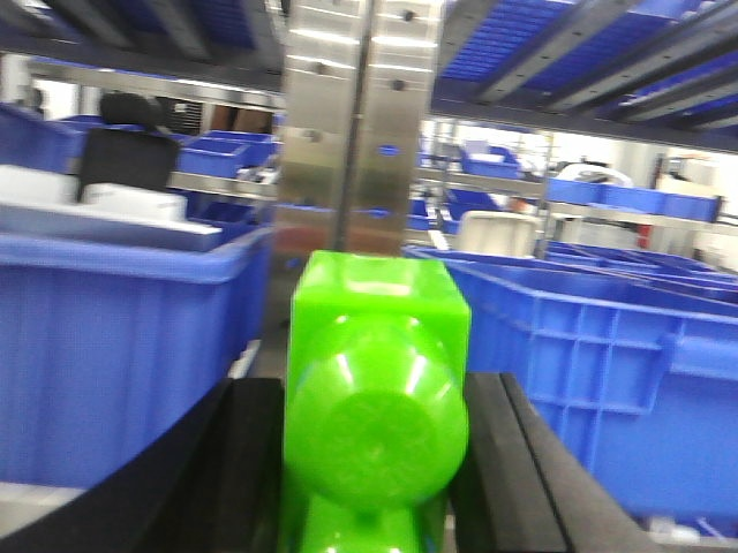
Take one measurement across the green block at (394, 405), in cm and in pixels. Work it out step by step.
Actual span ≈ 2.8 cm
Edge pixels: (285, 400), (467, 409)
Span in pixels = sqrt((467 - 285)^2 + (409 - 400)^2) = 182 px
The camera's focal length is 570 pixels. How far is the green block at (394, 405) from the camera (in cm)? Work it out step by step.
Depth = focal length * actual span / span in pixels = 570 * 2.8 / 182 = 8.8 cm
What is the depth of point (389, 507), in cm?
8.4
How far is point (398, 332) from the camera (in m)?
0.09
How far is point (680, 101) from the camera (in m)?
1.02
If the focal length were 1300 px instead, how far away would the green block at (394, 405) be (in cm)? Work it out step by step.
Depth = focal length * actual span / span in pixels = 1300 * 2.8 / 182 = 20.0 cm
